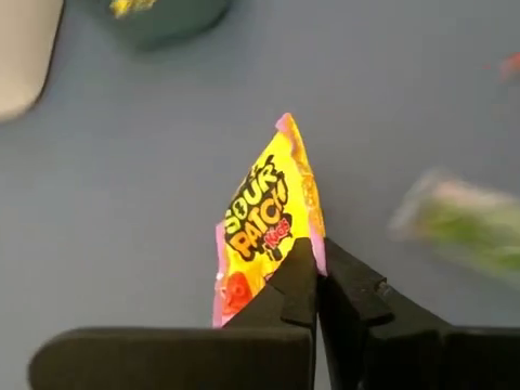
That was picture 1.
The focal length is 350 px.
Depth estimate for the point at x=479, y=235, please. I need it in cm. 13.0 cm
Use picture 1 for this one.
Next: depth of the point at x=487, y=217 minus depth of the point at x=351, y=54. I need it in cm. -5.8 cm
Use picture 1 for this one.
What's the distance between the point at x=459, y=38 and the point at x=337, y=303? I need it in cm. 15.8 cm
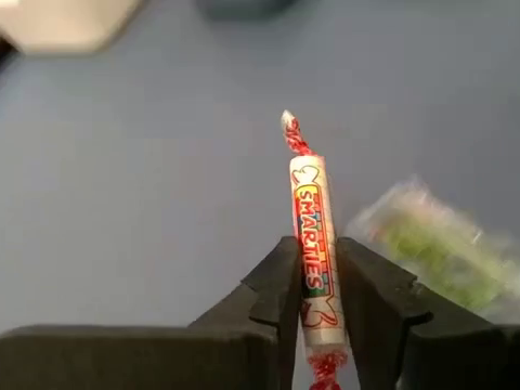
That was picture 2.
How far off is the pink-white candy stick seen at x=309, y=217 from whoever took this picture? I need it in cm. 10.6 cm
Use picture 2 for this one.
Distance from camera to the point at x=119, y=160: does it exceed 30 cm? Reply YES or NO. NO
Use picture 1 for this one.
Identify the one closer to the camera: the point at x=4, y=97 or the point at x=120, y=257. the point at x=120, y=257
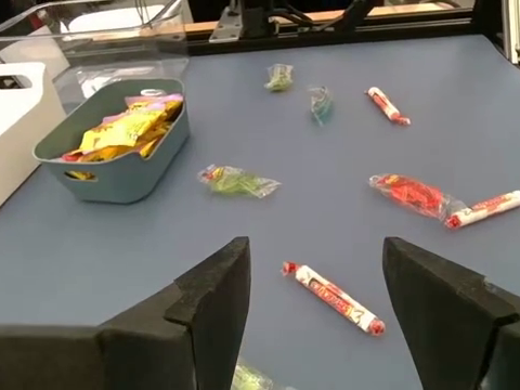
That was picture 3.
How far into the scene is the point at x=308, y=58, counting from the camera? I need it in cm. 53.6 cm
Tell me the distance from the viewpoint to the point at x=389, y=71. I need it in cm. 47.5 cm
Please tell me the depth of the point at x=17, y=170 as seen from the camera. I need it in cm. 38.7 cm
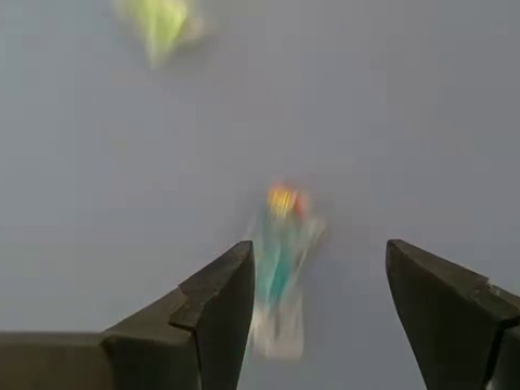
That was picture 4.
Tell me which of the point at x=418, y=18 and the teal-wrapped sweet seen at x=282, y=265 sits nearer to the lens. the teal-wrapped sweet seen at x=282, y=265
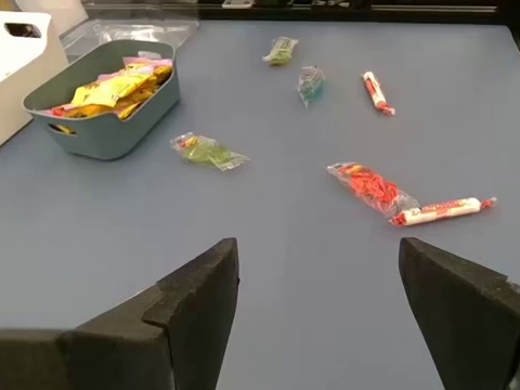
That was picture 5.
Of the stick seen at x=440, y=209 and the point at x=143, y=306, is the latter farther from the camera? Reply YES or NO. NO
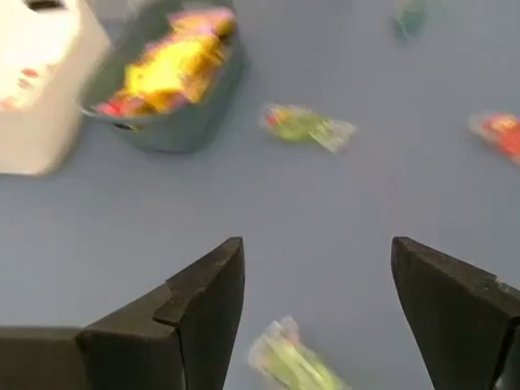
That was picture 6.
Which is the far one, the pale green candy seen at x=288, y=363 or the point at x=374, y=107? the point at x=374, y=107
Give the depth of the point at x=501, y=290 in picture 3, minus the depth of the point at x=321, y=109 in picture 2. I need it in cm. -11.5 cm
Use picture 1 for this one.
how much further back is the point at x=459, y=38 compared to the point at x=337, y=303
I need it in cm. 8.9 cm
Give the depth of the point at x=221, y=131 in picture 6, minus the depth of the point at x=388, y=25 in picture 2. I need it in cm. 11.7 cm
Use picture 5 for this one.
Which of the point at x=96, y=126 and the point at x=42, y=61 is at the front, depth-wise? the point at x=96, y=126
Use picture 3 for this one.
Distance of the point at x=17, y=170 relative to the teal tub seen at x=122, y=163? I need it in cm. 15.8 cm
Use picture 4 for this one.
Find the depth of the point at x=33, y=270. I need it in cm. 16.3 cm
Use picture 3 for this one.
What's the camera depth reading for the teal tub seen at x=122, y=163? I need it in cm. 31.0 cm
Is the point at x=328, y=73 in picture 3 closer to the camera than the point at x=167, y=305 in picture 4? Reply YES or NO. NO
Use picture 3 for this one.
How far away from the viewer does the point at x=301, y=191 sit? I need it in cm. 32.3 cm
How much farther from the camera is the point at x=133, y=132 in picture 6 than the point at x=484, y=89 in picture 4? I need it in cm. 13.0 cm
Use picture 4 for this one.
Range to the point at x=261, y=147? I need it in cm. 16.7 cm
